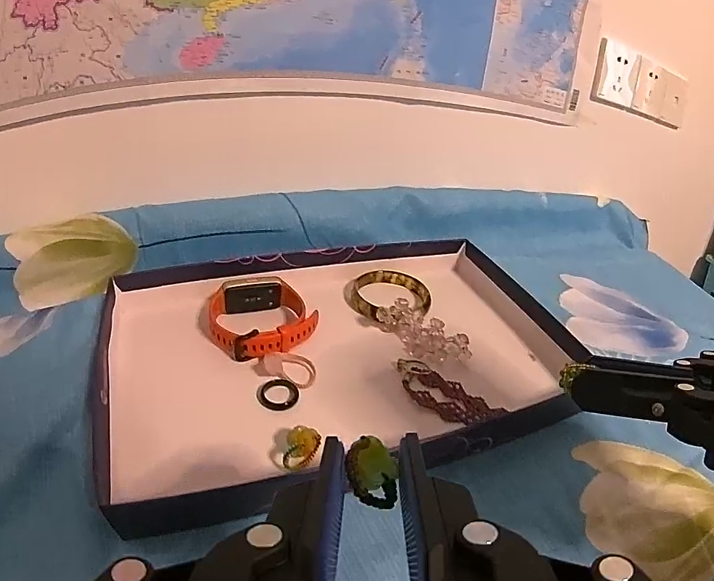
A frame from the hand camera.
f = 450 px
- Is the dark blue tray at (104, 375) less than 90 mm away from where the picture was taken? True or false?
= false
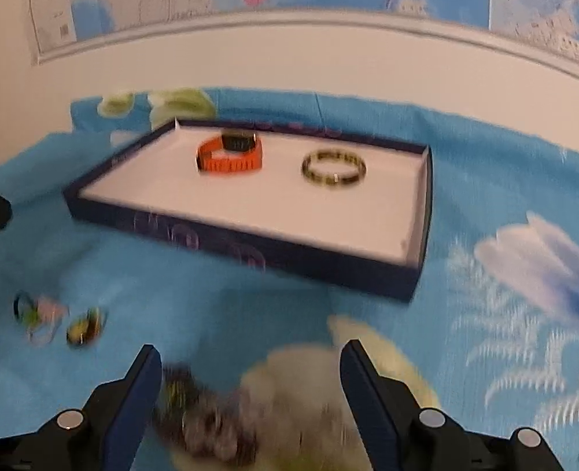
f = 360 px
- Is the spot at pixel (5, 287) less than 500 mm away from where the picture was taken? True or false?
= true
